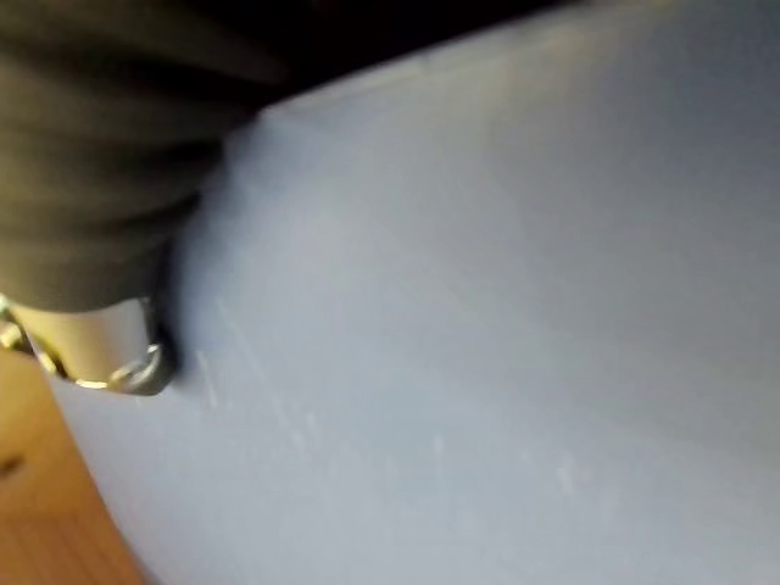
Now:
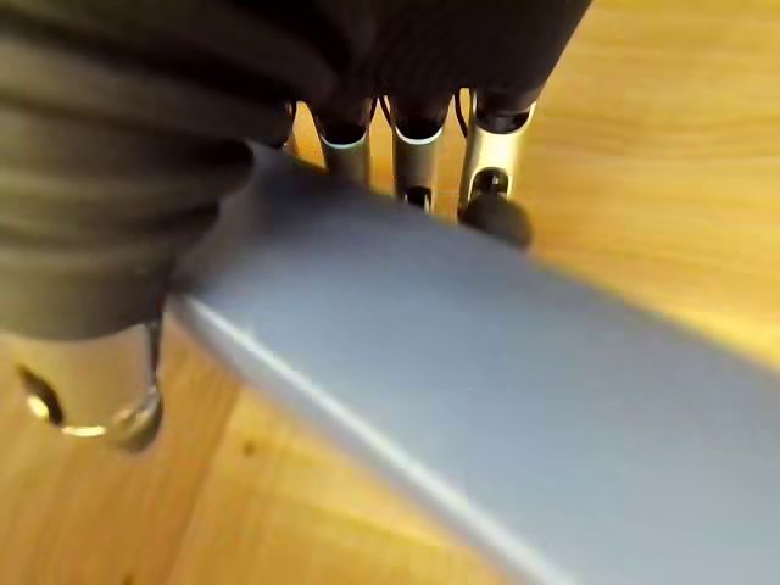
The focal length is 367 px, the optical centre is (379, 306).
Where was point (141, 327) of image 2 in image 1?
on the gripper
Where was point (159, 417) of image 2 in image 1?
on the gripper
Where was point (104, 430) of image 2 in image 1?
on the gripper
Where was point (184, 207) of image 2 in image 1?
on the gripper
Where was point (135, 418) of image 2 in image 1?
on the gripper
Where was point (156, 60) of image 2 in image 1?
on the gripper
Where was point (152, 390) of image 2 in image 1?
on the gripper
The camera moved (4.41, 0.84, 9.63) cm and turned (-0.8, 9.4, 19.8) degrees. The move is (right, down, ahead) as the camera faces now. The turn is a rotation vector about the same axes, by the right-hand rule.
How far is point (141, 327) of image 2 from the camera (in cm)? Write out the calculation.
Match in image 1: it moves with the camera, so can't triangulate
Estimated depth ≈ 6.1 cm
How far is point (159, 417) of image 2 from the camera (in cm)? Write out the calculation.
Match in image 1: it moves with the camera, so can't triangulate
Estimated depth ≈ 7.7 cm
